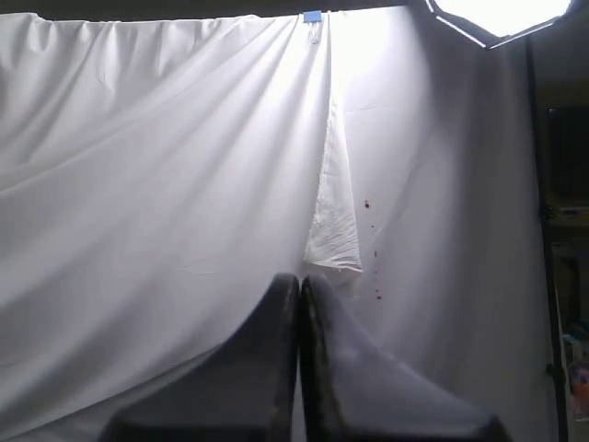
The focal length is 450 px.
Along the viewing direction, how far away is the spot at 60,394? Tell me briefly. The range from the camera to the spot at 60,394 is 125.3 cm.
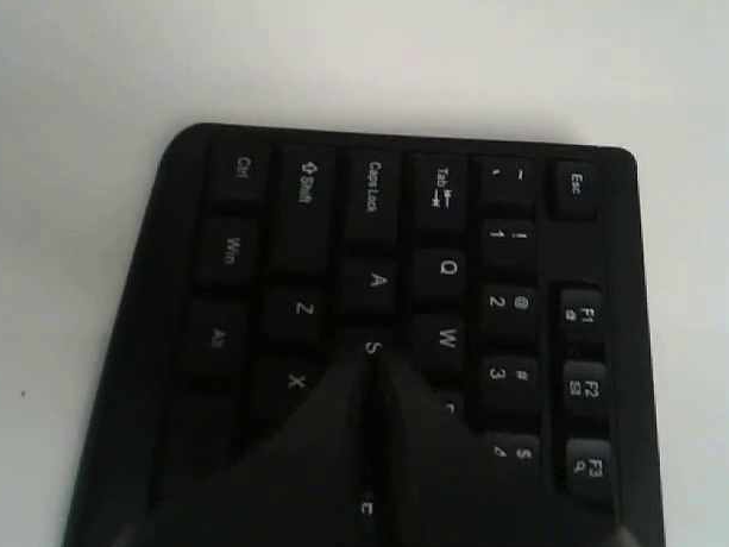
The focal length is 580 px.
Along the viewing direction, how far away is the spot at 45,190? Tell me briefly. The range from the camera to the spot at 45,190 is 18.0 cm.
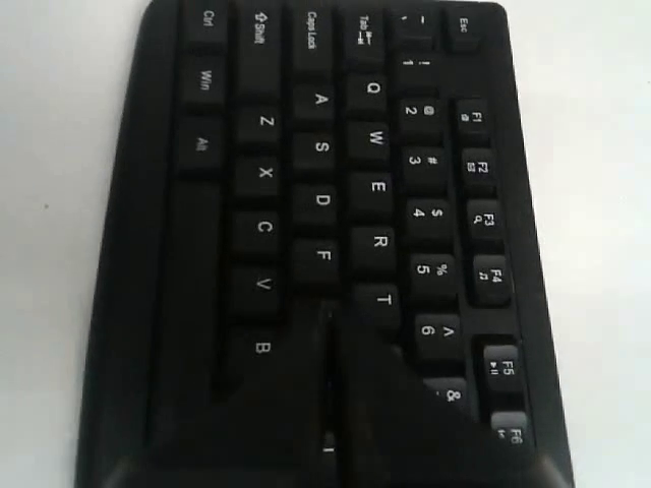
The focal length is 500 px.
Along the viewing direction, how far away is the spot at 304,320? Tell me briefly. The range from the camera to the spot at 304,320 is 10.4 cm.
